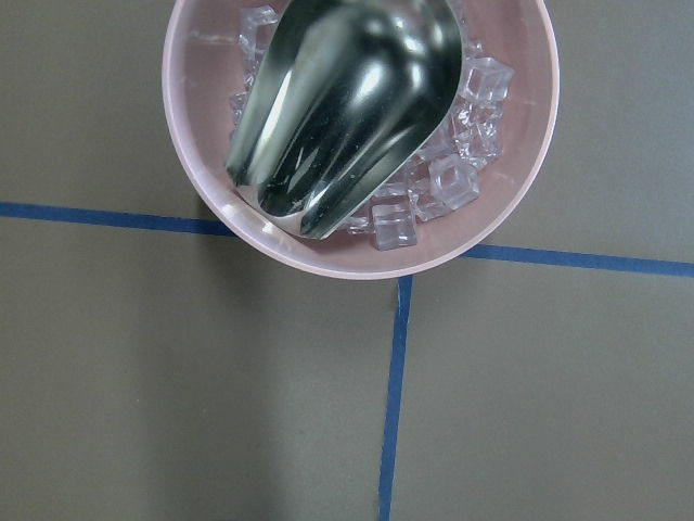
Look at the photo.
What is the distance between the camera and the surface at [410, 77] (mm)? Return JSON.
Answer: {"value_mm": 264}
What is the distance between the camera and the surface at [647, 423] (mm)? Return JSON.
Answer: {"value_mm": 368}
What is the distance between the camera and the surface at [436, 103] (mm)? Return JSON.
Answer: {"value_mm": 259}
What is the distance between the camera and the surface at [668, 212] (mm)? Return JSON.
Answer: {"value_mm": 361}
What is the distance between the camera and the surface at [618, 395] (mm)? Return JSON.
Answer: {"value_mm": 366}
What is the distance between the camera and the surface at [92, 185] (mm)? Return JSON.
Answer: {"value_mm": 344}
